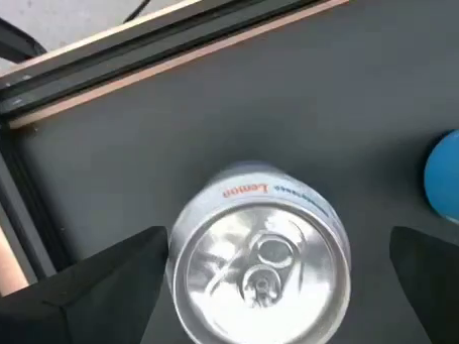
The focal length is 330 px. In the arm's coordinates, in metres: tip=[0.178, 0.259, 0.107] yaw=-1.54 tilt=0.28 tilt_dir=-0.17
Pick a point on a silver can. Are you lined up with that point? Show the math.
Silver can: at (259, 266)
Spot straight below the gripper: (285, 241)
Offset right in the picture ~ -0.009 m
Offset up in the picture ~ -0.006 m
Picture right, in the arm's axes = (cos(yaw), sin(yaw)) = (cos(-1.54), sin(-1.54)) = (0.031, -1.000)
Picture up, in the arm's axes = (-sin(yaw), cos(yaw)) = (1.000, 0.031)
Move = offset right * picture right + offset up * picture up = -0.009 * (0.031, -1.000) + (-0.006) * (1.000, 0.031) = (-0.006, 0.009) m
Goal = tip + move = (0.178, 0.259) + (-0.006, 0.009) = (0.172, 0.268) m
Length of the move = sqrt((-0.006)**2 + 0.009**2) = 0.011 m
Lined up (within 0.02 m)? 0.011 < 0.02, so yes
